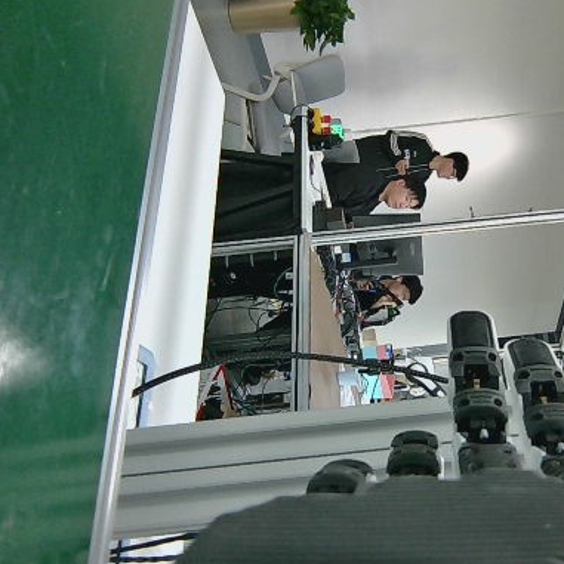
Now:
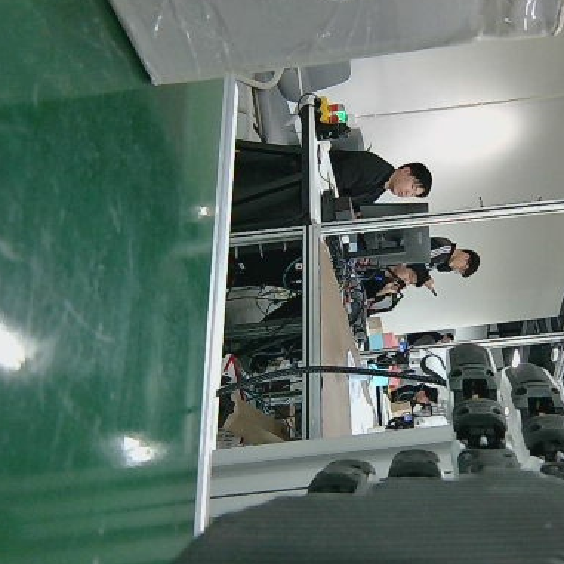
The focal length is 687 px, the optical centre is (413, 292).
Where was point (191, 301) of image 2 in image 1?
[113, 257]
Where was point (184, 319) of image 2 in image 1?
[102, 273]
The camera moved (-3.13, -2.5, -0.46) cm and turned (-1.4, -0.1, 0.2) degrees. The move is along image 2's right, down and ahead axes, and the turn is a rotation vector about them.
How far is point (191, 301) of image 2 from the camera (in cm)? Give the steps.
Match in image 1: (113, 257)
Lens distortion: small
Without the rotation = (113, 257) rotated by (1.4, 0.1, -0.2) degrees = (114, 241)
Parallax in x = 114 - 191 = -77 px
Pixels from centre = 114 - 413 = -299 px
Depth = (focal length × move right - pixels from centre × move ahead) / parallax = (687 × (-3.13) - (-299) × (-0.46)) / (-77) = (-2150.31 - 137.54) / (-77) = -2287.85 / (-77) = 29.7 cm
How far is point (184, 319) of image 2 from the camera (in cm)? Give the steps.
Match in image 1: (102, 273)
Lens distortion: small
Without the rotation = (102, 273) rotated by (1.4, 0.1, -0.2) degrees = (103, 257)
Parallax in x = 103 - 184 = -81 px
Pixels from centre = 103 - 413 = -310 px
Depth = (focal length × move right - pixels from centre × move ahead) / parallax = (687 × (-3.13) - (-310) × (-0.46)) / (-81) = (-2150.31 - 142.6) / (-81) = -2292.91 / (-81) = 28.3 cm
